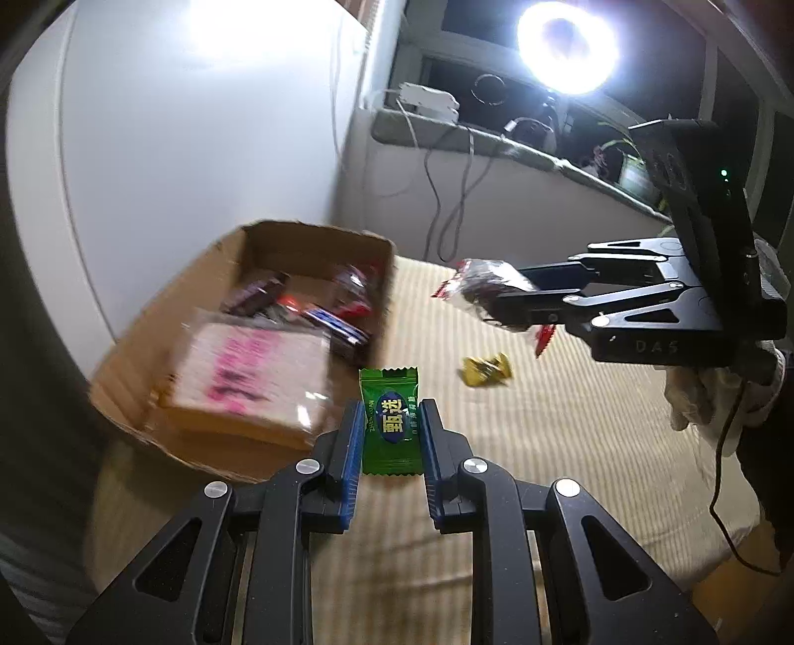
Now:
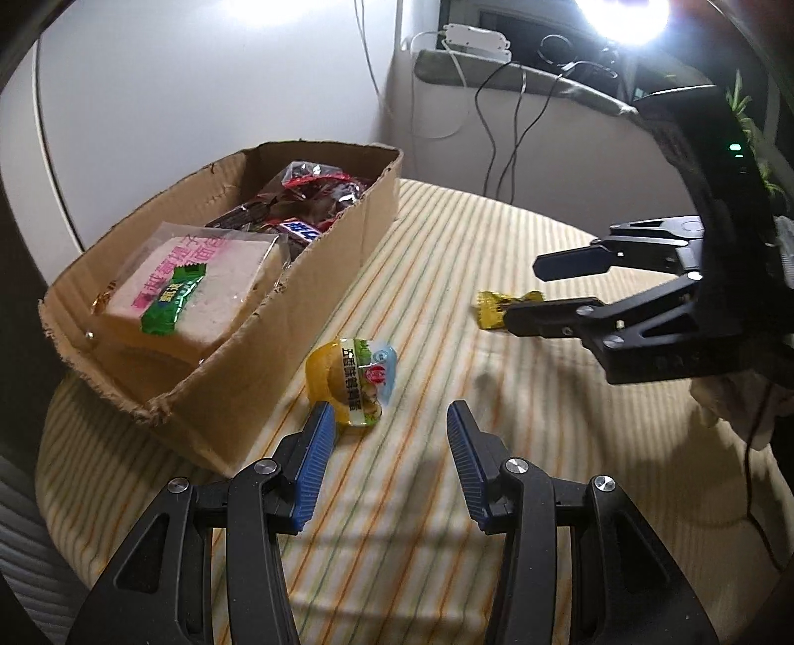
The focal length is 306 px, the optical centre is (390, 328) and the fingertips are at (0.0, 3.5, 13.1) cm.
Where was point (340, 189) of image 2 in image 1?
[349, 280]
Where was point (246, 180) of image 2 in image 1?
[246, 257]
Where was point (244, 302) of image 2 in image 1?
[319, 393]
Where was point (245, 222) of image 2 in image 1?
[267, 304]
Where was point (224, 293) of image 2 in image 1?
[297, 385]
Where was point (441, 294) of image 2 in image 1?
[434, 363]
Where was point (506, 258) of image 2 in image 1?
[474, 325]
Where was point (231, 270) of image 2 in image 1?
[292, 363]
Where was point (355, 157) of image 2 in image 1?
[352, 245]
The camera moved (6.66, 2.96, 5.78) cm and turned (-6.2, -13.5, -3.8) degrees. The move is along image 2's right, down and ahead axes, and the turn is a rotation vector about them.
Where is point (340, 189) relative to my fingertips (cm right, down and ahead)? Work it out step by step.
In image 1: (349, 280)
Lens distortion: small
With the camera's turn undone = (349, 280) rotated by (6.2, 13.5, 3.8) degrees = (426, 245)
Shift in x = 426 - 340 = 86 px
Pixels from centre = 426 - 390 = 36 px
Depth = (focal length * move right - pixels from centre * move ahead) / shift = (306 * 6.66 - 36 * 5.78) / 86 = (2037.96 - 208.08) / 86 = 1829.88 / 86 = 21.3 cm
Right of the camera: about -3.8 cm
Down from the camera: about -10.6 cm
Offset = (right, down, depth) - fingertips = (-3.8, -10.6, 21.3) - (0.0, 3.5, 13.1) = (-3.8, -14.1, 8.2) cm
Would the fingertips close on that exact spot? no
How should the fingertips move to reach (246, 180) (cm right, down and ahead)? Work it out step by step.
In image 1: (246, 257)
Lens distortion: too large to triangulate
Depth: about 25.9 cm
Right of the camera: about -14.6 cm
Down from the camera: about -15.0 cm
Offset = (right, down, depth) - fingertips = (-14.6, -15.0, 25.9) - (0.0, 3.5, 13.1) = (-14.6, -18.5, 12.8) cm
Would the fingertips close on that exact spot? no
